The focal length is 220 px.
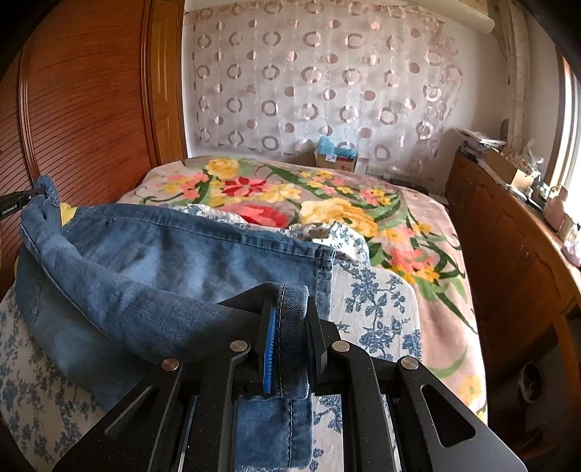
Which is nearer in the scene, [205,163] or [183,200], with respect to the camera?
[183,200]

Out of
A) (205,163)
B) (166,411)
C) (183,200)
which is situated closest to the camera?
(166,411)

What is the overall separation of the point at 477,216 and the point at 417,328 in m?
1.429

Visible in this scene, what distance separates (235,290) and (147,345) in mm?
107

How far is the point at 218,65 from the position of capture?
1327 mm

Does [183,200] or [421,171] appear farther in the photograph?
[421,171]

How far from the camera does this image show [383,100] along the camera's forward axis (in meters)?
1.269

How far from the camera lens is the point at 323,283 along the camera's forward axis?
215 mm

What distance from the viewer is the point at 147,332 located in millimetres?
110

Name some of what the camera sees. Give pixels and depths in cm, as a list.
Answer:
- blue-flowered sheet (378, 301): 20.6 cm
- bed (428, 232): 75.7 cm

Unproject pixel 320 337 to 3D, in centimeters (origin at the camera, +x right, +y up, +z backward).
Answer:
(1.3, -3.3, -8.1)

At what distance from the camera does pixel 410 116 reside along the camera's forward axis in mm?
1259

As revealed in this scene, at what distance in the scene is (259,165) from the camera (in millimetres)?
1093

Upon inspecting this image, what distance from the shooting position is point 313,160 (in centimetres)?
171.7

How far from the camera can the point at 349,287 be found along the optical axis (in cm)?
21.8

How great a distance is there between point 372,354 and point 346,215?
2.268 feet

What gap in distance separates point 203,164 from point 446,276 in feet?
3.795

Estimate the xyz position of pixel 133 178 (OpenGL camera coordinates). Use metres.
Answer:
(-0.771, 0.374, -0.910)
